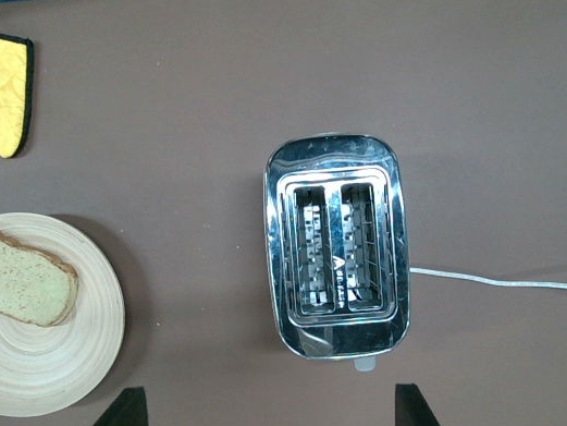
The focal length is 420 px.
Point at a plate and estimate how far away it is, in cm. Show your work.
Pixel: (12, 368)
Opposite edges: (36, 215), (36, 415)
Size in the image = 415 − 215 = 200 px
Physical size ≈ 29.8 cm
Distance = focal length × physical size ÷ size in the image = 420 × 29.8 ÷ 200 = 62.6 cm
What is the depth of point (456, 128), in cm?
63.1
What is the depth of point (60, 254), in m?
0.62
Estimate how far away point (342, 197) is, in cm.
48.5
